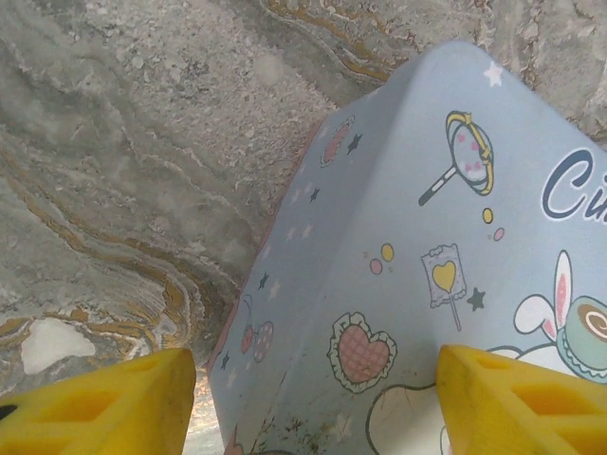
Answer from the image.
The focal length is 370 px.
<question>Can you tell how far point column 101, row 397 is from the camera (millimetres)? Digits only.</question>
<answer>67</answer>
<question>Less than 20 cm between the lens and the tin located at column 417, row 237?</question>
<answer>yes</answer>
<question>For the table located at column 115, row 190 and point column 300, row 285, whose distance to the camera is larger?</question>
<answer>table located at column 115, row 190</answer>
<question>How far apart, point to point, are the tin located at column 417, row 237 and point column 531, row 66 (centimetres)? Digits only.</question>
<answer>16.4</answer>
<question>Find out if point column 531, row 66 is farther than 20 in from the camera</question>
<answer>no</answer>
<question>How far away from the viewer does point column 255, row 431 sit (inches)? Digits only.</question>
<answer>3.3</answer>
